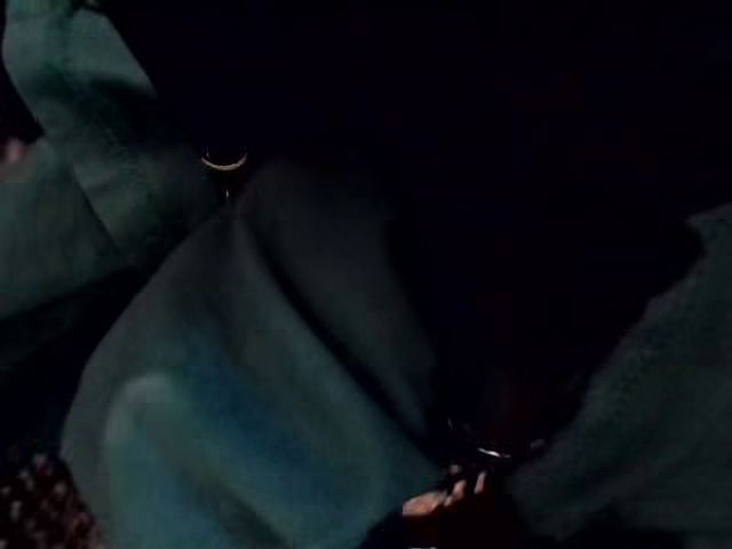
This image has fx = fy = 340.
Q1. What's the camera's distance to the point at column 561, row 477?
A. 1.2 cm B. 6.0 cm C. 2.7 cm D. 13.2 cm
A1. B. 6.0 cm

Q2. What's the camera's distance to the point at column 687, row 410?
A. 9.1 cm B. 5.5 cm C. 25.2 cm D. 15.2 cm
A2. B. 5.5 cm

Q3. What's the camera's distance to the point at column 580, row 508?
A. 6.2 cm B. 27.1 cm C. 13.0 cm D. 56.8 cm
A3. A. 6.2 cm

Q4. What's the camera's distance to the point at column 71, row 460?
A. 3.2 cm B. 6.6 cm C. 13.7 cm
A4. B. 6.6 cm

Q5. What's the camera's distance to the point at column 647, row 366?
A. 10.7 cm B. 5.3 cm
A5. B. 5.3 cm

Q6. What's the camera's distance to the point at column 553, row 501?
A. 4.0 cm B. 2.7 cm C. 6.1 cm D. 1.8 cm
A6. C. 6.1 cm

